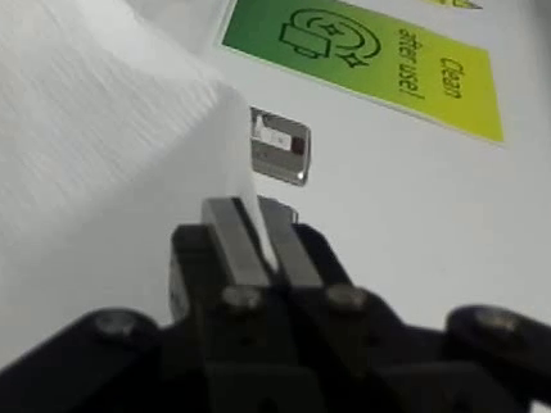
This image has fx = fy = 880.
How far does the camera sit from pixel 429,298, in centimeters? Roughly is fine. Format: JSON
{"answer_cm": 71}
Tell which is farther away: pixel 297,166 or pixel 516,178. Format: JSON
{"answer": "pixel 516,178"}
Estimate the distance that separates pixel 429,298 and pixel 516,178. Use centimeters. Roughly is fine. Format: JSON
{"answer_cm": 22}
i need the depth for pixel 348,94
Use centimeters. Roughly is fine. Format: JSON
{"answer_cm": 89}
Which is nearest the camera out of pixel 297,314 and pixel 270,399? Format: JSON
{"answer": "pixel 270,399"}
